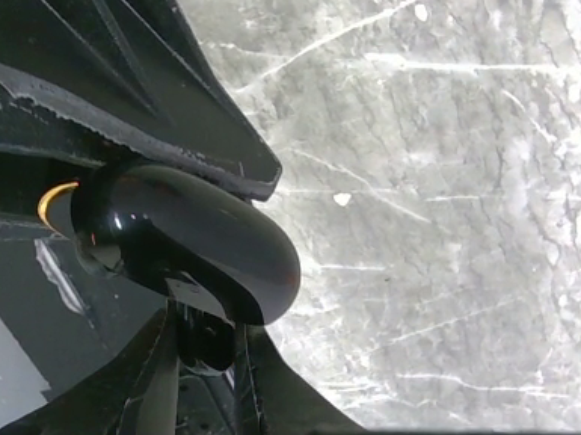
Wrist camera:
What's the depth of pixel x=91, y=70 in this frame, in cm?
Approx. 11.3cm.

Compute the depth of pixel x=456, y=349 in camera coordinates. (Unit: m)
Approx. 0.419m.

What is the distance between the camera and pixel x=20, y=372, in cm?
Approx. 38.3cm.

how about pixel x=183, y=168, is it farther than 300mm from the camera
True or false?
False.

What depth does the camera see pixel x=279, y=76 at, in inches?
Approx. 12.3in.

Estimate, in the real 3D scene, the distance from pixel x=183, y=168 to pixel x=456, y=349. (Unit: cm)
Approx. 34.2cm.

